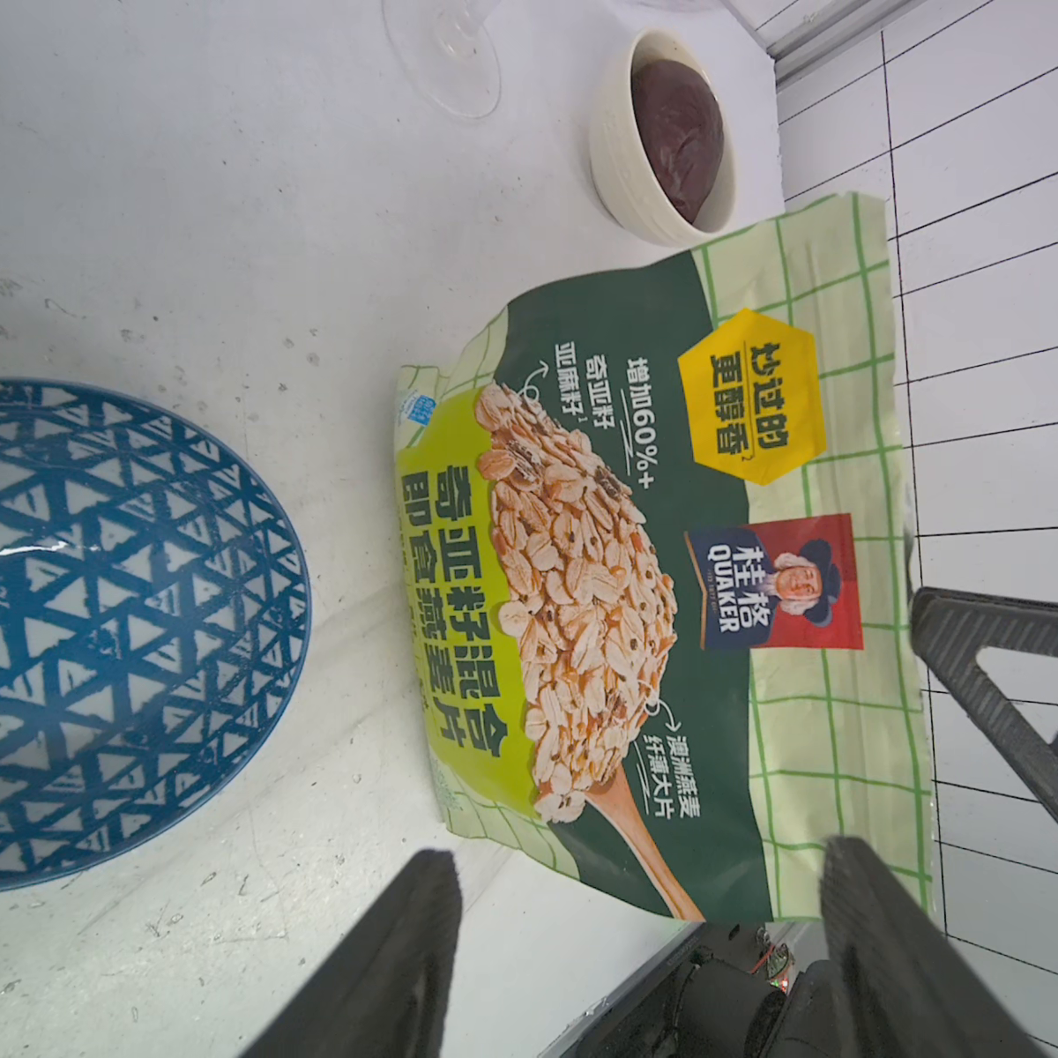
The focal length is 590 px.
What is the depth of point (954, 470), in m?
0.55
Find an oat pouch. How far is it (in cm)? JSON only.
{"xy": [650, 460], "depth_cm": 19.4}
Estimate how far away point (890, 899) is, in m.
0.08
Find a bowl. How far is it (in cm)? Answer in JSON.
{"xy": [26, 592], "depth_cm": 17.9}
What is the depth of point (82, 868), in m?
0.15
